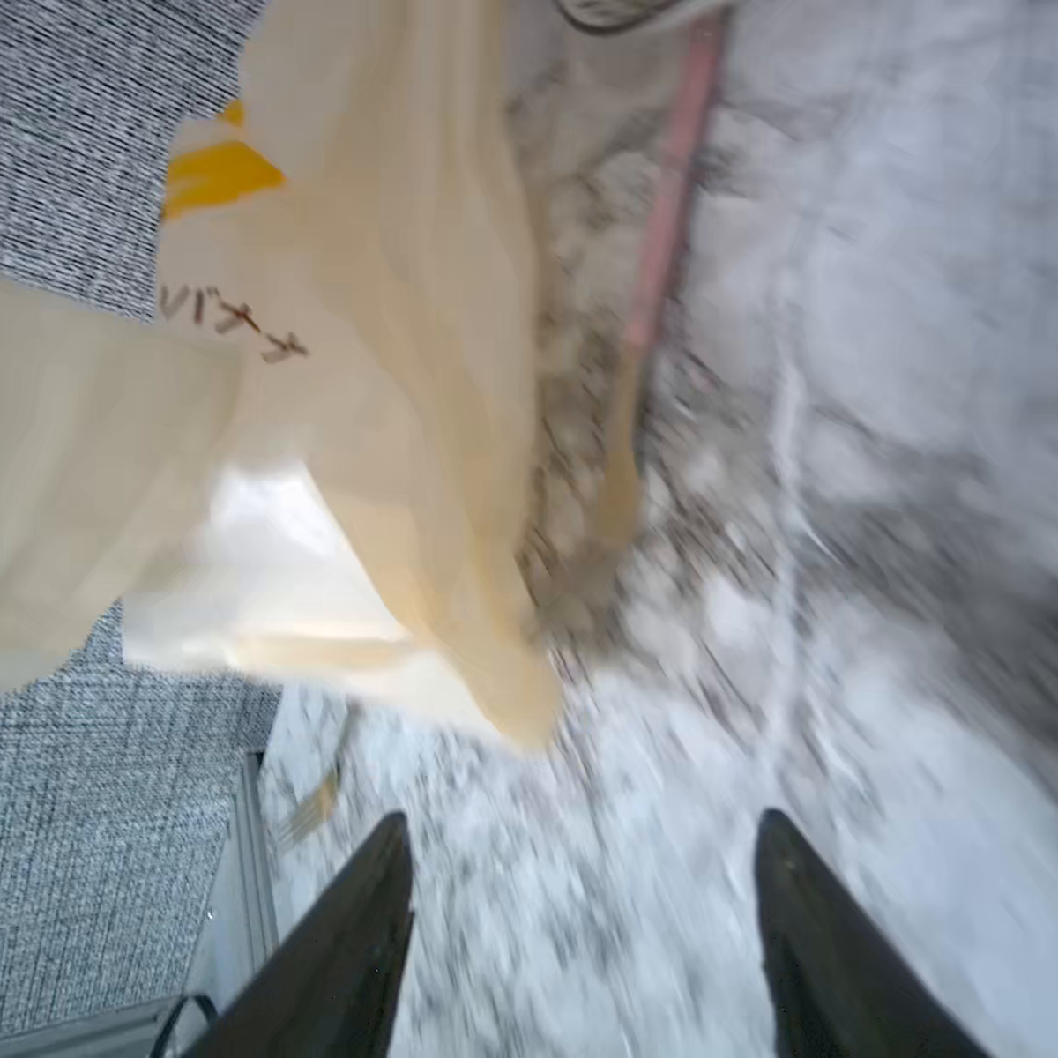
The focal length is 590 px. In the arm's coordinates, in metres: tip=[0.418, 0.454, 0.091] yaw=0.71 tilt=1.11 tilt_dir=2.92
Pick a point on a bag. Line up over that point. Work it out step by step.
Bag: pixel (284, 248)
Spot straight below the gripper: (822, 819)
Error right in the image ≈ -0.082 m
Error up in the image ≈ 0.141 m
Image right, in the arm's axes = (cos(yaw), sin(yaw)) = (cos(0.71), sin(0.71)) = (0.758, 0.652)
Image up, in the arm's axes = (-sin(yaw), cos(yaw)) = (-0.652, 0.758)
Move = error right × image right + error up × image up = -0.082 × (0.758, 0.652) + 0.141 × (-0.652, 0.758) = (-0.154, 0.053) m
Target = tip + move = (0.418, 0.454) + (-0.154, 0.053) = (0.264, 0.507) m
Distance to move = √((-0.154)² + 0.053²) = 0.163 m
Lined up before moving (within 0.02 m)? 0.163 ≥ 0.02, so no
